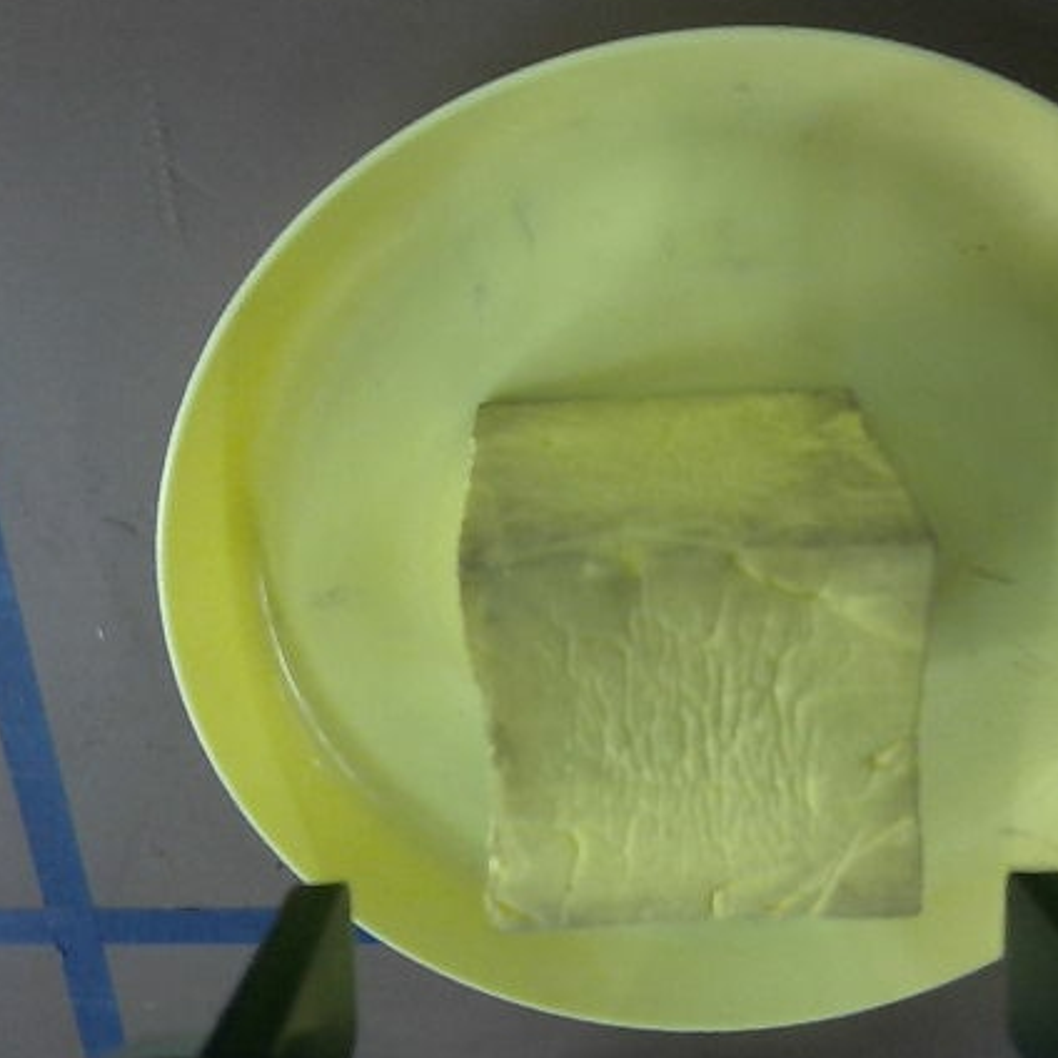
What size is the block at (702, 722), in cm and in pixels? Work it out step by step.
True size ~ 8.1 cm
Edge pixels: (691, 394), (709, 921)
Apparent size = sqrt((709 - 691)**2 + (921 - 394)**2) = 527 px
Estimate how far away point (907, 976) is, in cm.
22.4
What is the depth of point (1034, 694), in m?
0.216
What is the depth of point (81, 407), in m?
0.198
